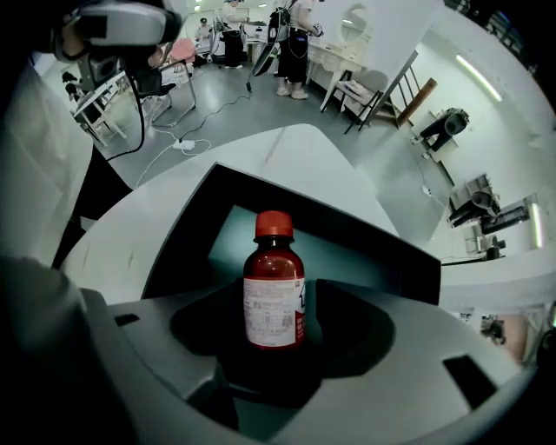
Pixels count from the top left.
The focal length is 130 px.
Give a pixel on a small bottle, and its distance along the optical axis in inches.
[273, 292], 2.8 inches
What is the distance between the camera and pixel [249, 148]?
6.6 inches.
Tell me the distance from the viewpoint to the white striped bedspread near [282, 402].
No white striped bedspread visible.
